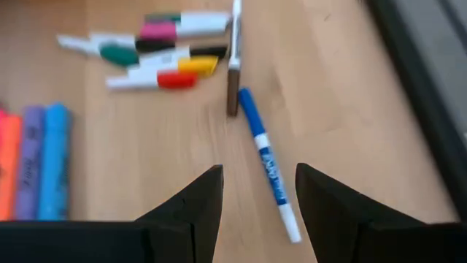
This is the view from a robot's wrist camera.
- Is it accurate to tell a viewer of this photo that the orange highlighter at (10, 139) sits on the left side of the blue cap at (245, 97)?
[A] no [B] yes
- [B] yes
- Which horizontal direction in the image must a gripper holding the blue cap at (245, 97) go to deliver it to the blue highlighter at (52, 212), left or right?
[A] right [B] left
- [B] left
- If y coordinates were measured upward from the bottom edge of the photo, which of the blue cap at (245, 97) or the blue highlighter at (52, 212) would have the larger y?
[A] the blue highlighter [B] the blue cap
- [B] the blue cap
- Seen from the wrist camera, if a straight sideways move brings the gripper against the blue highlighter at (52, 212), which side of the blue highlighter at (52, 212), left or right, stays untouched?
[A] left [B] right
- [A] left
